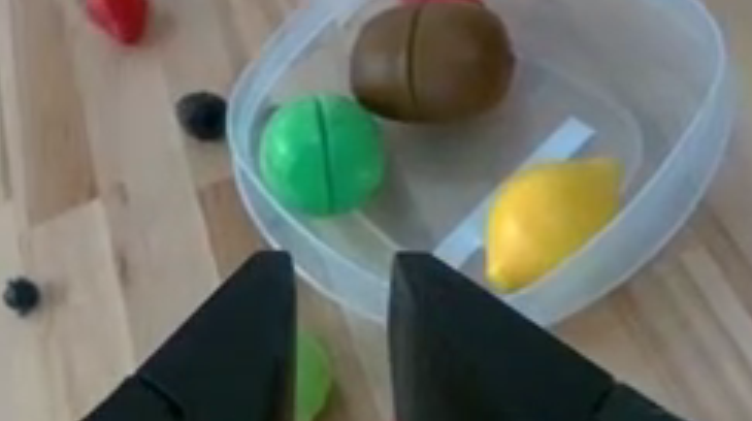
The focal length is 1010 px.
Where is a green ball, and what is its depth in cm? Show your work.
Location: (326, 137)
Endpoints: (261, 156), (382, 156)
Size in pixels = 382 - 261 = 121 px
Physical size: about 4.6 cm
Distance from the camera = focal length * physical size / size in pixels = 1010 * 4.6 / 121 = 38.4 cm
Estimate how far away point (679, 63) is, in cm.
40.6
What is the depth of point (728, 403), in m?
0.326
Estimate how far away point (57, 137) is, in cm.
49.7
